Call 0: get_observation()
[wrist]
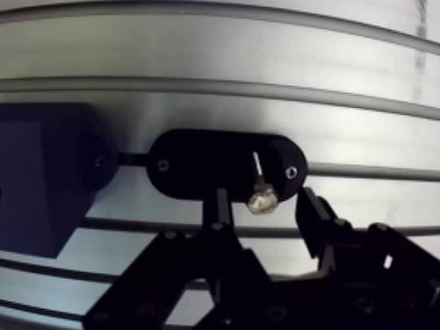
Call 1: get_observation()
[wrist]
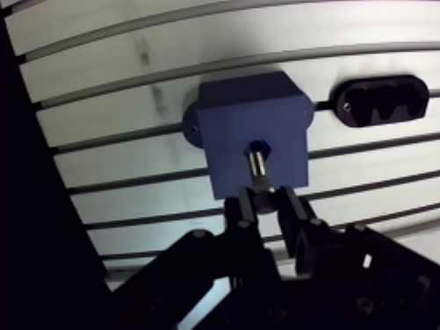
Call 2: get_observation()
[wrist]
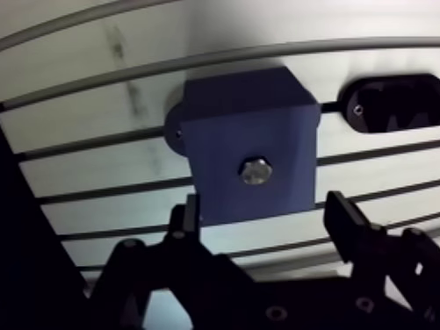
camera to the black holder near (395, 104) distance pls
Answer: 8.8 in
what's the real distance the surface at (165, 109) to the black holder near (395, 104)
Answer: 6.8 in
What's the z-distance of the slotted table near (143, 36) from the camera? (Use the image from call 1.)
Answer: 10.4 in
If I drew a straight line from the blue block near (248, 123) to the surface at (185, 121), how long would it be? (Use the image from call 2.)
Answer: 1.3 in
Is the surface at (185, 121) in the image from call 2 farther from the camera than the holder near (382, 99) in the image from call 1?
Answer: no
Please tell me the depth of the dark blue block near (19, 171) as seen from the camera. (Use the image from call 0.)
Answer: 5.7 in
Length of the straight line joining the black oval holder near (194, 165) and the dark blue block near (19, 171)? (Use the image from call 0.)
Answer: 4.1 in
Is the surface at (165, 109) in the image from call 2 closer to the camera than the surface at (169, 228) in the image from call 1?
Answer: yes
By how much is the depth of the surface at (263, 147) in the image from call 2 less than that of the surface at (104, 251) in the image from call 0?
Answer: 2.0 in
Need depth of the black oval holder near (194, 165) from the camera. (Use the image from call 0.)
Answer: 8.3 in
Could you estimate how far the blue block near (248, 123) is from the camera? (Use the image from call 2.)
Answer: 7.1 in
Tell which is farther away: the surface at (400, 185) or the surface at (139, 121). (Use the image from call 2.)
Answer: the surface at (400, 185)
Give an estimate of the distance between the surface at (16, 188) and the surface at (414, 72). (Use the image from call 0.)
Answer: 10.4 in
